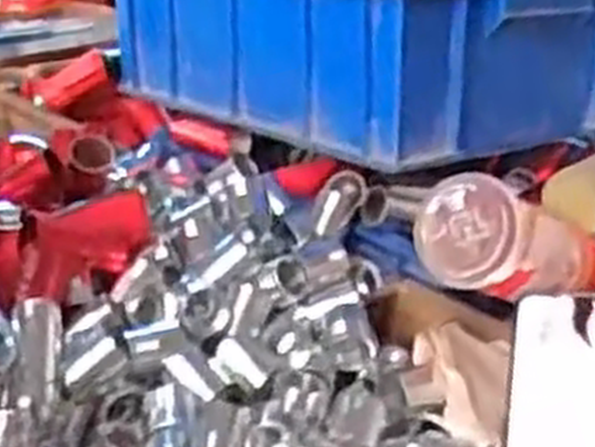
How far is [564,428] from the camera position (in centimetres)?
60.8

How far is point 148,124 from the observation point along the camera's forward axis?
1040 millimetres

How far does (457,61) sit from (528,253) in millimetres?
167

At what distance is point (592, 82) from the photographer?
2.745 ft

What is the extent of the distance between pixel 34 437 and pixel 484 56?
0.401 metres

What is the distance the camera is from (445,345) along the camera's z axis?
25.34 inches

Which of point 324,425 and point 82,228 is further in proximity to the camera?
point 82,228

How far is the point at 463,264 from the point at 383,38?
17.3 centimetres

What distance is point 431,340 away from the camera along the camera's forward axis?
64.8cm

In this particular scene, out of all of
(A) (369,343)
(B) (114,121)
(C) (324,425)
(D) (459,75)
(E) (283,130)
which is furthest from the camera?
(B) (114,121)

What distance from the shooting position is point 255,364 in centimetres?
62.6

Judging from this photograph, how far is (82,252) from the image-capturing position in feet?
2.296

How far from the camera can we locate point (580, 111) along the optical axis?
0.838 metres

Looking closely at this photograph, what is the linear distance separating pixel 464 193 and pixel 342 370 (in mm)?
134

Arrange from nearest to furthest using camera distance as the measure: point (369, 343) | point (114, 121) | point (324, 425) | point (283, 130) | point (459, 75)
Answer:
point (324, 425), point (369, 343), point (459, 75), point (283, 130), point (114, 121)

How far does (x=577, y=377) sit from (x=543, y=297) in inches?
2.17

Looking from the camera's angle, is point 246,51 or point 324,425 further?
point 246,51

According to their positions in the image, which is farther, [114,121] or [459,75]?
[114,121]

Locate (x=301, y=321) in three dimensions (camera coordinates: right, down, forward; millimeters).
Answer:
(3, 62, 683)

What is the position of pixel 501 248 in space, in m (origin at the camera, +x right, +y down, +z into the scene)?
(0.118, 0.014, 0.617)

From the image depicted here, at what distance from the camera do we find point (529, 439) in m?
0.610

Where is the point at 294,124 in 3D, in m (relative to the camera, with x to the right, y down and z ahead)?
(-0.002, -0.075, 0.808)

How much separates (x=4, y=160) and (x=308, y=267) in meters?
0.237
